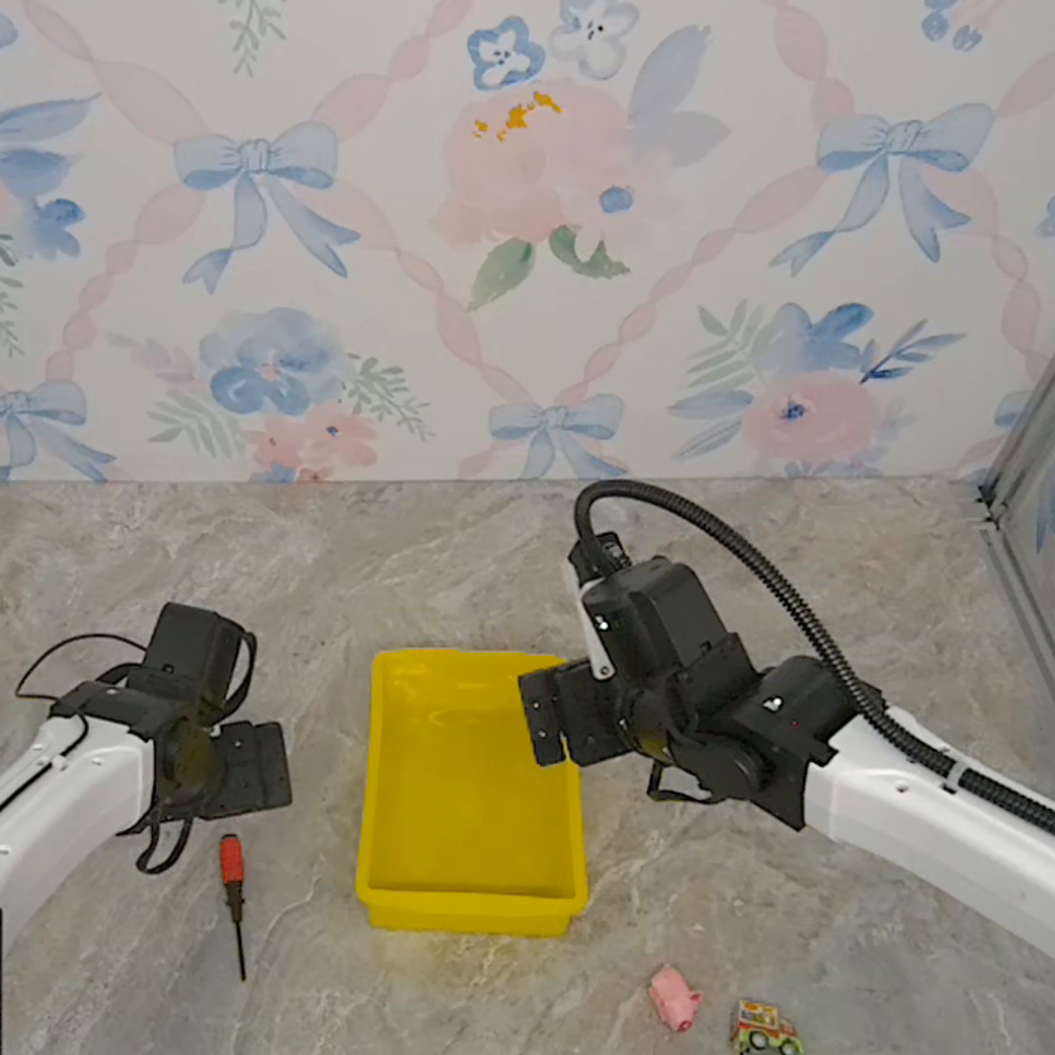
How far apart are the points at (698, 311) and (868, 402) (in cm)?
22.4
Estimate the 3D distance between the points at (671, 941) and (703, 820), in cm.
11.9
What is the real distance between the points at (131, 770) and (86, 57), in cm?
61.5
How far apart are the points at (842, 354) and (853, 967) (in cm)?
59.4
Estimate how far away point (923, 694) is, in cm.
106.0
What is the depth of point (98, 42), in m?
0.899
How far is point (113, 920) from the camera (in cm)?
92.0
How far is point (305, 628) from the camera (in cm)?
110.6
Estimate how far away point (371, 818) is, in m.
0.898
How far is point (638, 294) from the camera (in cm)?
107.1
